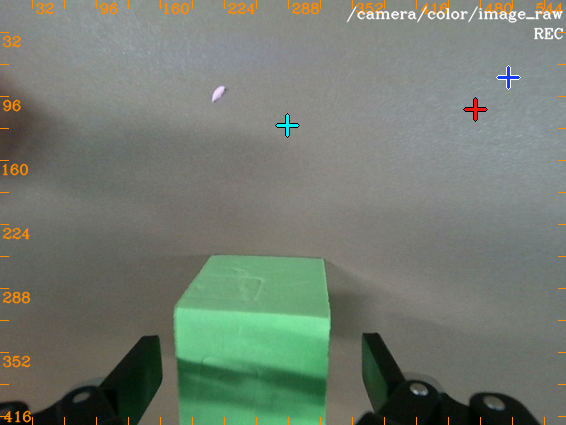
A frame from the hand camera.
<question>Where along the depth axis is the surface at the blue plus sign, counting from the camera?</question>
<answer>15.3 centimetres.</answer>
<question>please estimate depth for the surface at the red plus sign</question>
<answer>15.7 centimetres.</answer>
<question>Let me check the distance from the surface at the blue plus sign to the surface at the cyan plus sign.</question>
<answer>10.2 centimetres.</answer>
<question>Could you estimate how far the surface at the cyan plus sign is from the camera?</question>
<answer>16.6 centimetres.</answer>
